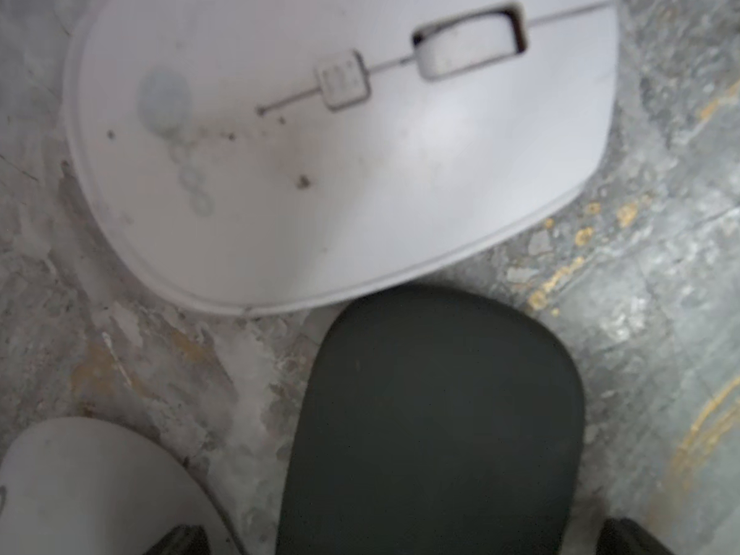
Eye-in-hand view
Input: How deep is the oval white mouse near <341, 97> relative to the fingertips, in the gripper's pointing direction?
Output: 8 mm
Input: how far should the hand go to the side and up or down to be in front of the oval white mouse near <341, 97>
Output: left: 10 mm; up: 85 mm
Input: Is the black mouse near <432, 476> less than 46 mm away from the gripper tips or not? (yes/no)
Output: yes
